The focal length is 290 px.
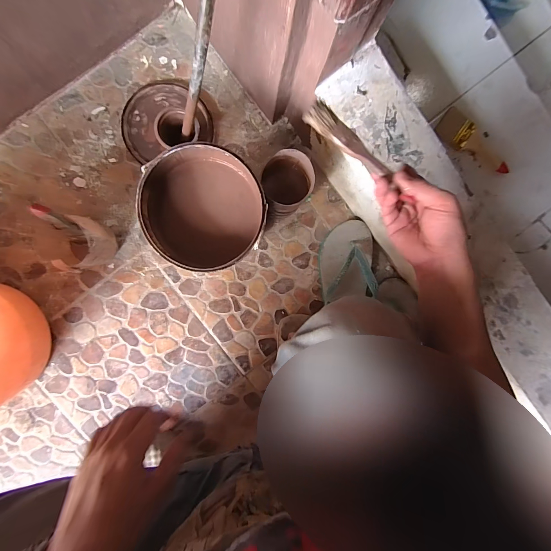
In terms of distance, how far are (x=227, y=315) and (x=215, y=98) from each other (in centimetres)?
45.0

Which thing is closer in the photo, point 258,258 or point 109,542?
point 109,542

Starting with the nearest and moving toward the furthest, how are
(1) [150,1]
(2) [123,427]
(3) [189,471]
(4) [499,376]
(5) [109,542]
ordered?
(5) [109,542], (2) [123,427], (4) [499,376], (3) [189,471], (1) [150,1]

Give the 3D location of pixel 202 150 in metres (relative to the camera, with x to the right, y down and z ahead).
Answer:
(-0.107, -0.184, 0.420)

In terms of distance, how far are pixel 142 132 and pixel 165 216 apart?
0.242 metres

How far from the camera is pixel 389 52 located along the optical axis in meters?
0.565

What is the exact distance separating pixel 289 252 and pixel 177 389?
0.384 meters

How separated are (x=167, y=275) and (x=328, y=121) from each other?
1.444 feet

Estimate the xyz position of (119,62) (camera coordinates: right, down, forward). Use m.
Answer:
(-0.314, -0.429, 0.574)

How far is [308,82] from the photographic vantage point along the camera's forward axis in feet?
1.469

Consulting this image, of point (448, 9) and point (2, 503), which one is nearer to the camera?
point (2, 503)

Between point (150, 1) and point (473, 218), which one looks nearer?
point (473, 218)

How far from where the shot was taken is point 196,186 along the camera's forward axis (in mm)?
463

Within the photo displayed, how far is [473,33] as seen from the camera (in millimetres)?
583

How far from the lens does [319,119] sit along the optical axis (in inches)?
11.50

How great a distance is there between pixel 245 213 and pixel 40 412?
60.6 centimetres

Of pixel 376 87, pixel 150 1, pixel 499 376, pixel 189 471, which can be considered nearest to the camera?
pixel 499 376

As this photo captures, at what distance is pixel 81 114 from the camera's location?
1.881 ft

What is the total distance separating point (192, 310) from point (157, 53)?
1.742 ft

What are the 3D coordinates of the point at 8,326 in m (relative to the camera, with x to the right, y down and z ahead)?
(-0.439, 0.084, 0.468)

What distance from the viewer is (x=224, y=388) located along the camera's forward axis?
620 millimetres

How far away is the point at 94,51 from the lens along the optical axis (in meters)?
0.549

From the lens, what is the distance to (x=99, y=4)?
48.9 centimetres
